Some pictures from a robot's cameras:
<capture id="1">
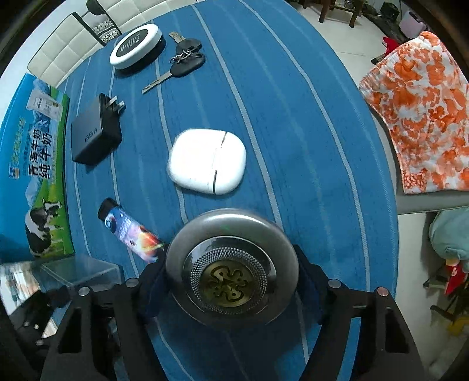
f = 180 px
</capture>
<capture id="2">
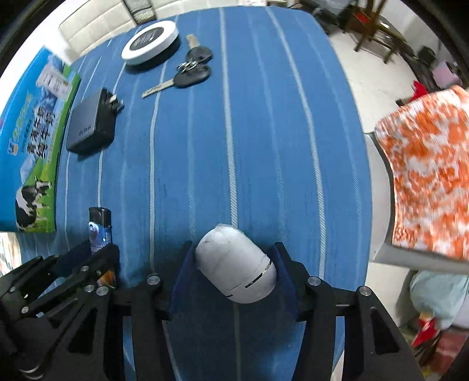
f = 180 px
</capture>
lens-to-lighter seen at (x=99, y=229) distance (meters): 0.135
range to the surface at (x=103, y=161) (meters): 0.147
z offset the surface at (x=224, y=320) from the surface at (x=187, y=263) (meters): 0.035
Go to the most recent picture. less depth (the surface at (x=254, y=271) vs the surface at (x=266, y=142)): surface at (x=254, y=271)
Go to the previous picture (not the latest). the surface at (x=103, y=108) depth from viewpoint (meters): 0.128
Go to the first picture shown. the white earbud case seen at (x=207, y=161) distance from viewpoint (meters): 0.116
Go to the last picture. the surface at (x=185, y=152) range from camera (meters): 0.139
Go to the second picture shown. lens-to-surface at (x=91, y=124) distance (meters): 0.123
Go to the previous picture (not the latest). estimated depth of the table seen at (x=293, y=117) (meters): 0.130
